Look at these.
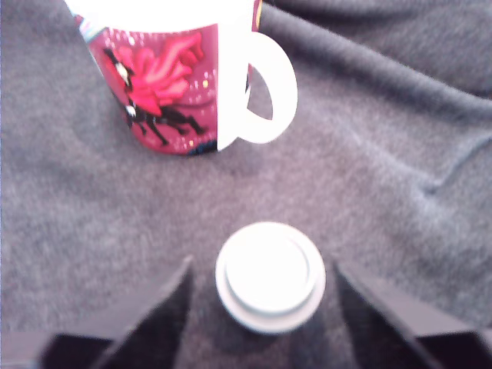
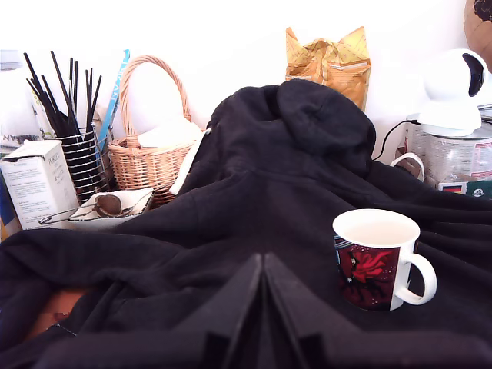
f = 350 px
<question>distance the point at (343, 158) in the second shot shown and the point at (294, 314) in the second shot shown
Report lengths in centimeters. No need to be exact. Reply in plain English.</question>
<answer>About 52cm apart.</answer>
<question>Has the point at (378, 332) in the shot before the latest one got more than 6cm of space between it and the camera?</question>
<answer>yes</answer>
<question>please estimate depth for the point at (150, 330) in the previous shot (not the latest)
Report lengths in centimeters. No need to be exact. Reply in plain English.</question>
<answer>Roughly 9cm.</answer>
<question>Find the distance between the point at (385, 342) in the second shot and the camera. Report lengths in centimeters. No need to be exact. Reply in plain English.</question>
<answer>Estimated at 5cm.</answer>
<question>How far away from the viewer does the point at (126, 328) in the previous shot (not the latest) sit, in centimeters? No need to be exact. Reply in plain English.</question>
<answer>8cm from the camera.</answer>
